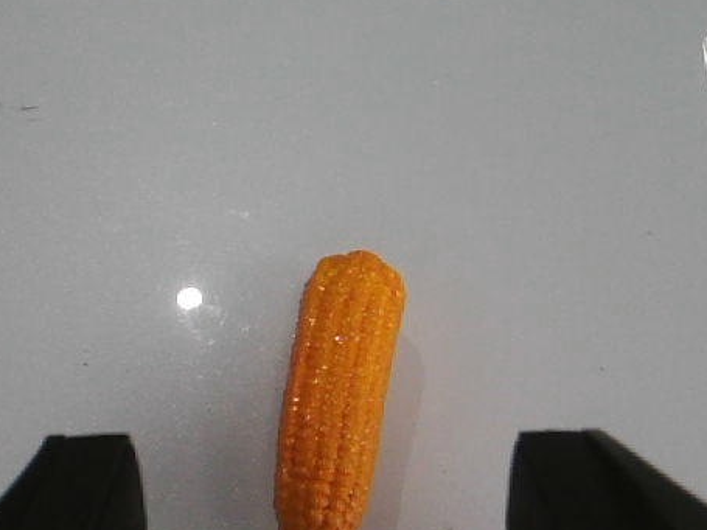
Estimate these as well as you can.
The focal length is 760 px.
Does the spot at [76, 224] fall at a range of less than 100cm from the camera?
Yes
How distant is the spot at [257, 429] from the spot at [233, 319]?
5.8cm
Estimate the real-world distance between the spot at [682, 479] and the spot at [76, 224].
31.3cm
How far back from the lens is the spot at [233, 319]?
37.0cm
How far from the spot at [561, 207] is the spot at [544, 439]?
31.9cm
Depth to the spot at [544, 439], please.
10.9cm
Could you check which is nearer to the camera, the spot at [561, 207] or the spot at [347, 352]?
The spot at [347, 352]
Depth of the spot at [682, 479] from the viewer?
33.3cm
